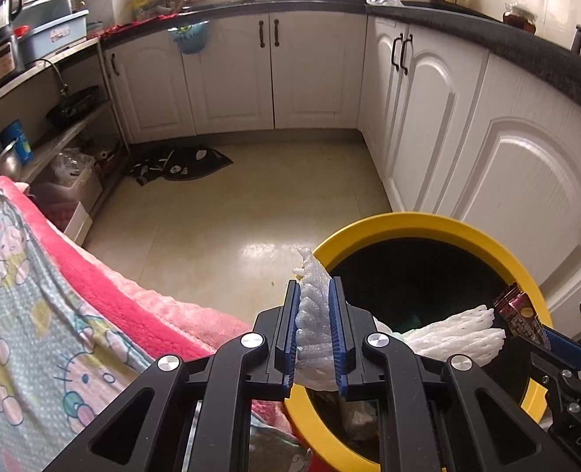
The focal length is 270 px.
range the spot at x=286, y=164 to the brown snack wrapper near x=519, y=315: 1.21 m.
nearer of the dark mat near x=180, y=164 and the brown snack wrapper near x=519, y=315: The brown snack wrapper.
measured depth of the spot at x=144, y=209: 1.08 m.
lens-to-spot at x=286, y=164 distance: 1.24 m.
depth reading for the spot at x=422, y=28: 0.46 m.
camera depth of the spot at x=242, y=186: 1.15 m.
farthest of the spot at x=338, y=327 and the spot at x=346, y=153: The spot at x=346, y=153.
